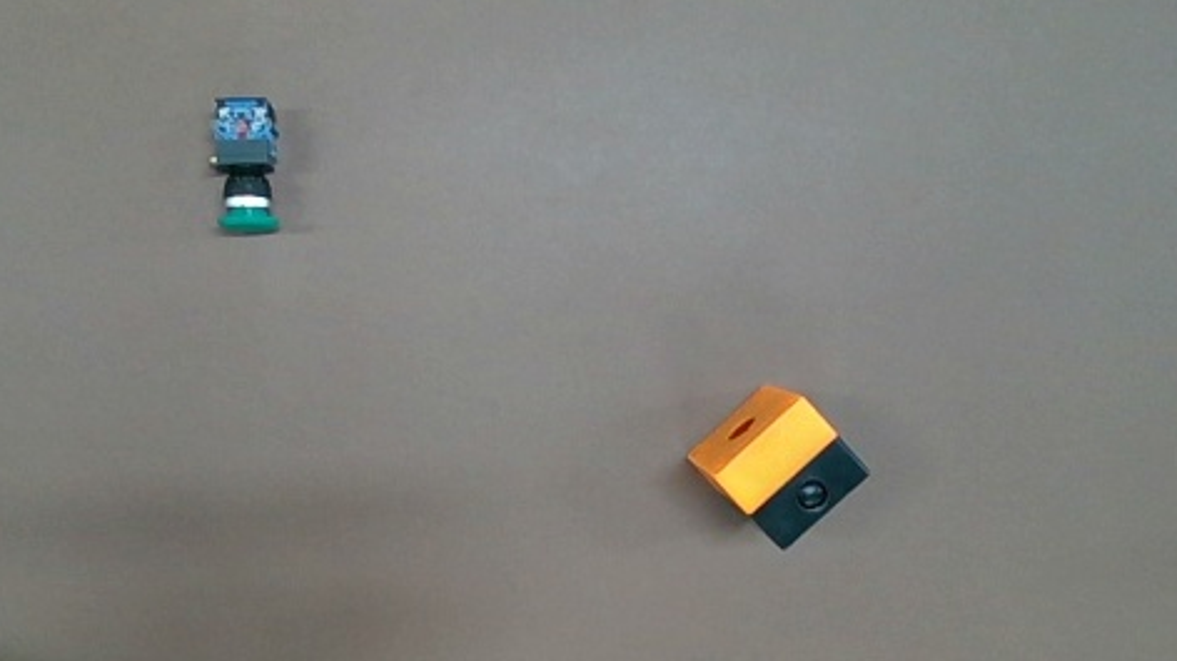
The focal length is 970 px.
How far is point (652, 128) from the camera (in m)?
0.614
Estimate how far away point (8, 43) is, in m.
0.602
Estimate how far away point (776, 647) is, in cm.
66.6
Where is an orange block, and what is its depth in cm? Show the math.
Location: (774, 432)
Edges: (719, 485), (809, 402)
Size in pixels = √((809 - 719)² + (485 - 402)²) = 122 px
Actual size ≈ 7.1 cm
Depth = focal length · actual size / size in pixels = 970 · 7.1 / 122 = 56.5 cm
